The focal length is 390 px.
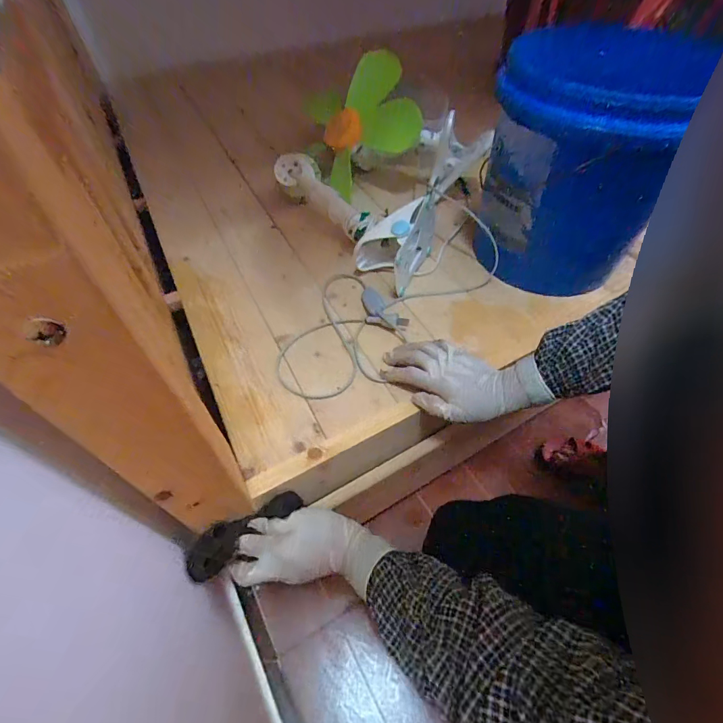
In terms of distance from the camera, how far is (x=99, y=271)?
1.994ft

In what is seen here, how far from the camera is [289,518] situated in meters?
0.396

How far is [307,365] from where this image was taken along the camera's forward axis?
1.666 ft

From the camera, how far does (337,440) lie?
0.433 meters

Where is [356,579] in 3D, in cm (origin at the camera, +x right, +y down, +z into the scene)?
(-0.5, 21.0, 37.2)

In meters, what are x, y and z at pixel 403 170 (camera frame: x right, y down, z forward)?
(0.086, -0.393, 0.794)

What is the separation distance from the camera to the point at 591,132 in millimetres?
416

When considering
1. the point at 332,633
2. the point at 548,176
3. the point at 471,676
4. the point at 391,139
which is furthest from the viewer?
the point at 391,139

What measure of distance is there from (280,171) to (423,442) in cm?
51.4

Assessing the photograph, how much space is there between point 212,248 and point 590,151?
567 mm

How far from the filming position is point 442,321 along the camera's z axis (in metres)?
0.562

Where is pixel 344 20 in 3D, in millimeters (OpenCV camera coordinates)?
(-23, -445, 504)

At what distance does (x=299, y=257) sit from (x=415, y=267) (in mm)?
204

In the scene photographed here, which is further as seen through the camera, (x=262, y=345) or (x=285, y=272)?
(x=285, y=272)

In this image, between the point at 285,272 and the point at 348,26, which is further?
the point at 285,272

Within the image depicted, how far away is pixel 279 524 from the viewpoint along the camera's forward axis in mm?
393

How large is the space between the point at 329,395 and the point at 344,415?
0.116ft

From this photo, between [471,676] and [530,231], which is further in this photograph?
[530,231]

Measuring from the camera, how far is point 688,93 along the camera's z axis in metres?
0.382

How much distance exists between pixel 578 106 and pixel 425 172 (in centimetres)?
43.0

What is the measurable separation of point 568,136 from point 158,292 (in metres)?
0.600

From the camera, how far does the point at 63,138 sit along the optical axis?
73.7 cm

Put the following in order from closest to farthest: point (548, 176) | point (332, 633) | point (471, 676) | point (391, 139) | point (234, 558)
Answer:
1. point (471, 676)
2. point (234, 558)
3. point (548, 176)
4. point (332, 633)
5. point (391, 139)
